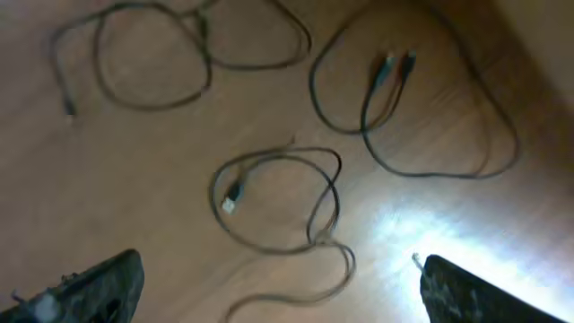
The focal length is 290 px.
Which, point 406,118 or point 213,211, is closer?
point 213,211

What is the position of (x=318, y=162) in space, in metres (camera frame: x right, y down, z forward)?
(0.042, 0.002, 0.359)

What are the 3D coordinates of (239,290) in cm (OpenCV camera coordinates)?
(-5.3, 15.5, 34.8)

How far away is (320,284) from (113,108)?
12.77 inches

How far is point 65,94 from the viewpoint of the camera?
32.8cm

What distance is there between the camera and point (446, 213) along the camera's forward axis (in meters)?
0.378

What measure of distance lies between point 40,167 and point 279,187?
0.891 ft

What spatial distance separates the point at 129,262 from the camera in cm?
8.7

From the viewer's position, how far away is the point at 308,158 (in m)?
0.358

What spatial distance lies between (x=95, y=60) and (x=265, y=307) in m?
0.352

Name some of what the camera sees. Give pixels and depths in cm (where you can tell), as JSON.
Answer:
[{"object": "cables", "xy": [316, 235]}, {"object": "pale plug", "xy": [230, 202], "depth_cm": 34.7}]

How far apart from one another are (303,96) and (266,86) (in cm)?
4.6

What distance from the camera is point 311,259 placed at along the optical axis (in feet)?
1.176

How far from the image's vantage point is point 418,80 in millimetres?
373

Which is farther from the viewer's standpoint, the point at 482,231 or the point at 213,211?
the point at 482,231

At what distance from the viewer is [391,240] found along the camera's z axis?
14.56 inches

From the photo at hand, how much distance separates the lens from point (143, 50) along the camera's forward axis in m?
0.337

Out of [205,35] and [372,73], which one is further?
[372,73]
